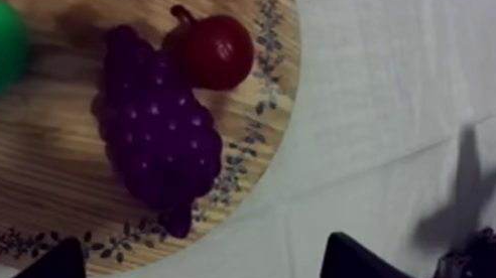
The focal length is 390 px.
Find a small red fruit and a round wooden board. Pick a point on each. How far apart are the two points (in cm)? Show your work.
Small red fruit: pixel (215, 46), depth ≈ 22.3 cm
Round wooden board: pixel (1, 167), depth ≈ 25.1 cm
Gap in the image plane ≈ 16.5 cm
Depth gap = 25.1 - 22.3 = 2.8 cm
Straight-line distance = √(gap in the image plane² + depth gap²) = √(16.5² + 2.8²) = 16.7 cm
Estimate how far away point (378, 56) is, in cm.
30.7
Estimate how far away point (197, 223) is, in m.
0.283
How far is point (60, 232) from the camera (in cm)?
26.4
